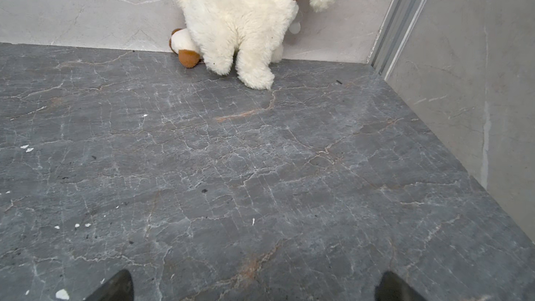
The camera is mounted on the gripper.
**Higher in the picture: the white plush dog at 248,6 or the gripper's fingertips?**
The white plush dog at 248,6 is higher in the picture.

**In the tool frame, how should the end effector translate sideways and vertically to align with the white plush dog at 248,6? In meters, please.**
Move the gripper 0.016 meters to the left and 0.089 meters up.

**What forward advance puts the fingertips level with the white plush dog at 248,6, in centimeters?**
Approx. 26.5 centimeters.

